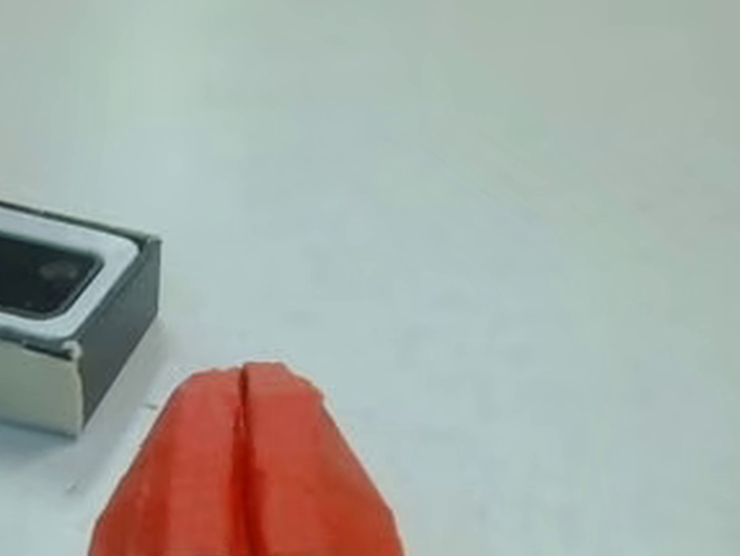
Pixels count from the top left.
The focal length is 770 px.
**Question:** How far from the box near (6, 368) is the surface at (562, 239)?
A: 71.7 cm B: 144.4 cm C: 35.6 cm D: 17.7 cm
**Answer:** D: 17.7 cm

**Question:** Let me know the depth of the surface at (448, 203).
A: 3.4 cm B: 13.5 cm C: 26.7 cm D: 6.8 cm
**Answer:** C: 26.7 cm

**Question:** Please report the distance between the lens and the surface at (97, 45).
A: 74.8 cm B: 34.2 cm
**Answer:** B: 34.2 cm

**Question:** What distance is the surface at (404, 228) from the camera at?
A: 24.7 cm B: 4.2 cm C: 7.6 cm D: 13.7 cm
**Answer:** A: 24.7 cm

